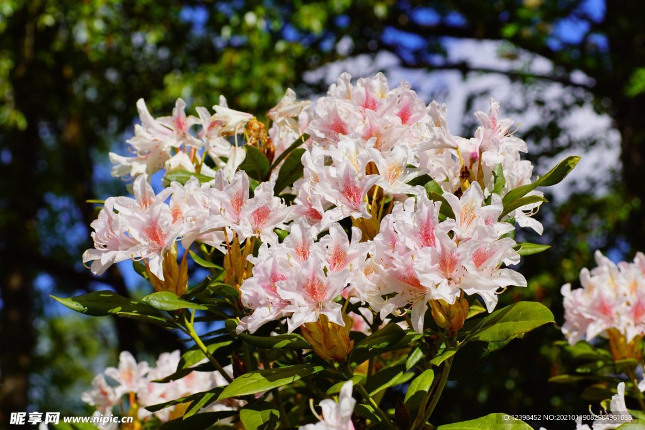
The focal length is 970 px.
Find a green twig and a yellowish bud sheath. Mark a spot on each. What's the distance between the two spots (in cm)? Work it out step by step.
Green twig: at (204, 347), depth ≈ 69.2 cm
Yellowish bud sheath: at (329, 338), depth ≈ 63.5 cm
Gap in the image plane ≈ 9.0 cm
Depth gap = 69.2 − 63.5 = 5.7 cm
Total distance = √(gap in the image plane² + depth gap²) = √(9.0² + 5.7²) = 10.7 cm
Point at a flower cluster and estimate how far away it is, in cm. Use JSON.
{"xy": [329, 196], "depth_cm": 64.9}
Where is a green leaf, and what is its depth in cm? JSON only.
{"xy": [268, 379], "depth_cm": 63.8}
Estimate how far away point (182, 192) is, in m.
0.68
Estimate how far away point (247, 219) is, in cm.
66.0
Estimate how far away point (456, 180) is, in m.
0.70
